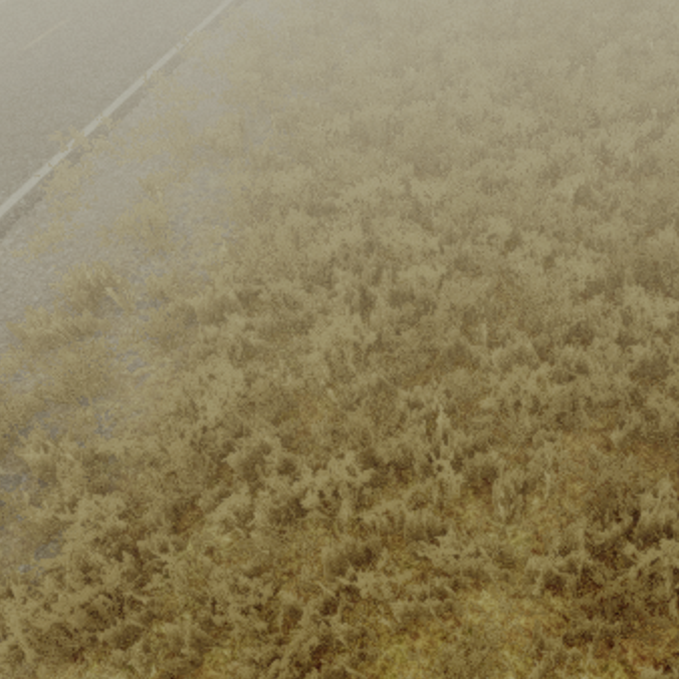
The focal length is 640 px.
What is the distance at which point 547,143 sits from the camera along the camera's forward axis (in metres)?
8.67

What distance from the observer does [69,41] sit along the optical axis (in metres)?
15.2

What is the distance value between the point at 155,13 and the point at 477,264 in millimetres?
12073

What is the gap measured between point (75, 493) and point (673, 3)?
40.2 feet

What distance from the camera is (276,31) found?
1350 centimetres

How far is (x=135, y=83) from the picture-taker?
42.3ft

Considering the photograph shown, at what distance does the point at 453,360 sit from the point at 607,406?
1.55 meters

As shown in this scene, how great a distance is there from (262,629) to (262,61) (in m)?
10.1

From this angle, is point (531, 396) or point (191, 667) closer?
point (191, 667)

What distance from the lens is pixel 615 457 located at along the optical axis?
486 cm

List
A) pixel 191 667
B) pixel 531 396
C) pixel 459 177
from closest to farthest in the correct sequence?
pixel 191 667, pixel 531 396, pixel 459 177

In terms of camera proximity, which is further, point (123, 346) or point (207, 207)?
point (207, 207)

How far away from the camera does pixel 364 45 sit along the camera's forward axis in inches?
469

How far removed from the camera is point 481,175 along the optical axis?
27.5 feet

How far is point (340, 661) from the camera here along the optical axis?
4.15 m

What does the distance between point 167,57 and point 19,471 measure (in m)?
9.95

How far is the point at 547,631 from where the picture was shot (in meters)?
4.18

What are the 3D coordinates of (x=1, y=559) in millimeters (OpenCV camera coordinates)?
(-2759, 1852, 5594)

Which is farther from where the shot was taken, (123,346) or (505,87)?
(505,87)

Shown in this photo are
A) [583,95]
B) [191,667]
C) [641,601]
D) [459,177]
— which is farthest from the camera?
[583,95]

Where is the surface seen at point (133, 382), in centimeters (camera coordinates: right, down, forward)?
(-207, 48, 695)

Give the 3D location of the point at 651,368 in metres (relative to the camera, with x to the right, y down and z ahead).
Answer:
(2.88, 0.27, 5.59)

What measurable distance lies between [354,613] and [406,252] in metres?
3.93
